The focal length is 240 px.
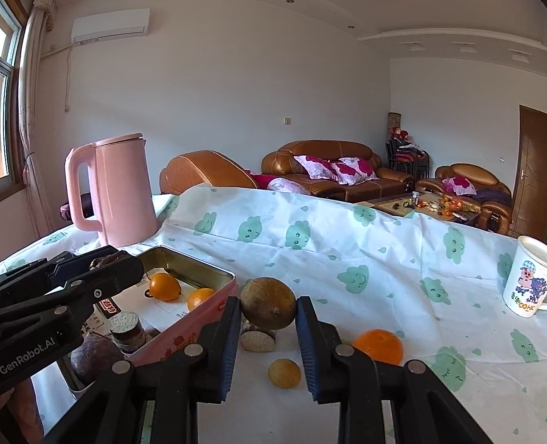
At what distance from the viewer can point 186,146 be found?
90.90 inches

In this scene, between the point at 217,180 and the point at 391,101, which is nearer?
the point at 217,180

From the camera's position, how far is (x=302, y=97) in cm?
292.2

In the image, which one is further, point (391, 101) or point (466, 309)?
point (391, 101)

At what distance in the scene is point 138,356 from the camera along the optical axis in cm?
14.2

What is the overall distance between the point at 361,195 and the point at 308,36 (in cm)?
240.4

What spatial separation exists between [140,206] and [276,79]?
283.9 centimetres

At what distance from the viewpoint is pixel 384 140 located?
159.93 inches

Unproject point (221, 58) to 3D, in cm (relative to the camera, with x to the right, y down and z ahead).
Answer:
(-55.5, -183.5, 221.7)

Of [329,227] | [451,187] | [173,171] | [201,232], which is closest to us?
[329,227]

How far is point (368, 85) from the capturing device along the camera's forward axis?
3.541 metres

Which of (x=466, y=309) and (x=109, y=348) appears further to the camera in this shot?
(x=466, y=309)

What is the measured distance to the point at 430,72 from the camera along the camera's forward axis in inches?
121.72

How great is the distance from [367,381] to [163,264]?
0.328 meters

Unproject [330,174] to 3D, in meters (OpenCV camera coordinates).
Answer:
(0.607, -0.508, 2.525)

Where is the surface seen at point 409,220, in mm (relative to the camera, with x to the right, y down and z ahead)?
(238, -7, 377)

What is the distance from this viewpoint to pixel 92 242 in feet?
1.403

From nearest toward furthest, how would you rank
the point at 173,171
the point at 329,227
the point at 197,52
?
the point at 329,227 < the point at 173,171 < the point at 197,52

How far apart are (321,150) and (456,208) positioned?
1.806 metres

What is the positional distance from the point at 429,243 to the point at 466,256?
0.079 meters

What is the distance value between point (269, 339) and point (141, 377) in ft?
0.495

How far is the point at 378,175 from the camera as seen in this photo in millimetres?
3257

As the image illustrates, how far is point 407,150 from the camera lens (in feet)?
11.561
